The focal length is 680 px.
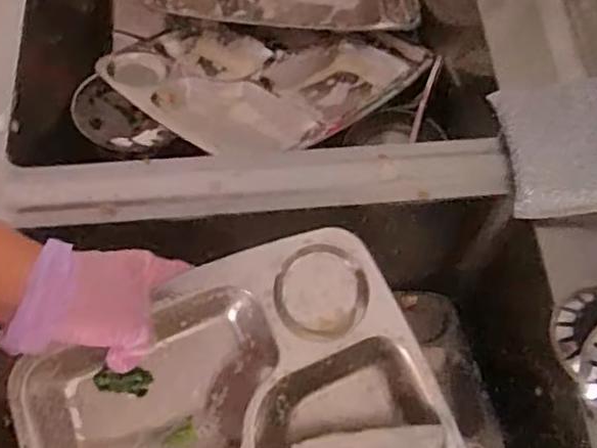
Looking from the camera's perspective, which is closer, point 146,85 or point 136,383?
point 136,383

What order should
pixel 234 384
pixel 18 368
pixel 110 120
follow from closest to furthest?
1. pixel 18 368
2. pixel 234 384
3. pixel 110 120

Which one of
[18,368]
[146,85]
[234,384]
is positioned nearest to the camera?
[18,368]

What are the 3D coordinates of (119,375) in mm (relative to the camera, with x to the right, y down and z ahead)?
(-113, 96, 432)

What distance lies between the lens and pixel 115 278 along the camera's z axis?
1.314ft

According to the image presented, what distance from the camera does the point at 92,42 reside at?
0.843m

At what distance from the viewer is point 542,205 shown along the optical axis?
0.503 meters

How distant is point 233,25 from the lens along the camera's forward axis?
776mm

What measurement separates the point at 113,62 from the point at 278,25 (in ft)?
0.623

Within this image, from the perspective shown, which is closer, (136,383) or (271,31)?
(136,383)

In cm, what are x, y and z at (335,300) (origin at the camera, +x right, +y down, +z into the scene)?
(2.5, 5.0, 44.5)

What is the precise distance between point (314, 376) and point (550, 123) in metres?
0.275

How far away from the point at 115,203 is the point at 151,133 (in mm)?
264

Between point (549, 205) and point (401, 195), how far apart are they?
112 mm

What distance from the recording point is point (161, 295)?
1.416 feet

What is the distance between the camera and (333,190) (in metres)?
0.525

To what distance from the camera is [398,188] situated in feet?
1.709

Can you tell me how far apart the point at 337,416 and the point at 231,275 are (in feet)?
0.400

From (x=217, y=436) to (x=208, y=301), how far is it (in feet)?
0.280

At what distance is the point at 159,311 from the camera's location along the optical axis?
433 millimetres

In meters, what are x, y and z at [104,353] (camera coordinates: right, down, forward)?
(-0.118, 0.079, 0.419)

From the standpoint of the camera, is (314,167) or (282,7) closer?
(314,167)

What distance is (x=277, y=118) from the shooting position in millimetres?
695
